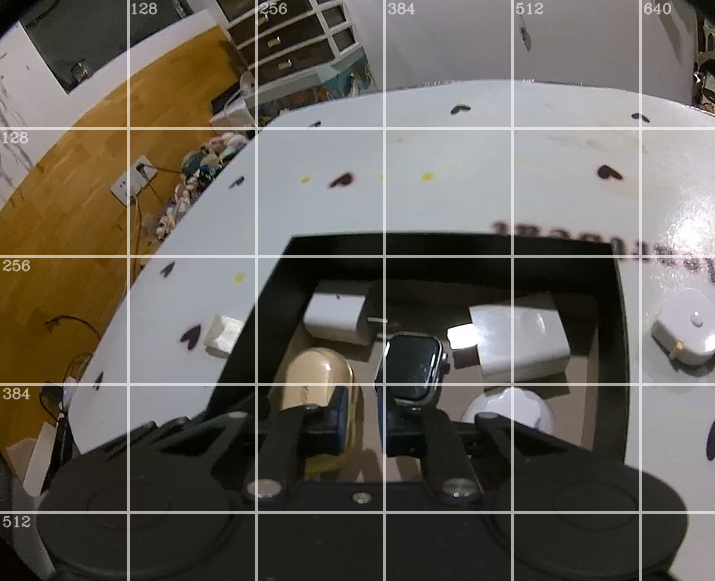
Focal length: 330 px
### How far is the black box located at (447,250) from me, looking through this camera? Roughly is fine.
That's 7 inches.

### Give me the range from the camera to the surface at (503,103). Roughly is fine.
Depth: 14 inches.

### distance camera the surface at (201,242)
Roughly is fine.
I'd estimate 16 inches.

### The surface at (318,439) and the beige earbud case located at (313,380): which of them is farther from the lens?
The beige earbud case located at (313,380) is further away.

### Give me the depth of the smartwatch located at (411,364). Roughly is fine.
8 inches or so.

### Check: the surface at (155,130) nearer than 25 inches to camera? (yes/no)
No

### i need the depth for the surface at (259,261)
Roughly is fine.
The camera is 13 inches from the surface at (259,261).

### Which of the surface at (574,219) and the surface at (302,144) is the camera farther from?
Looks like the surface at (302,144).

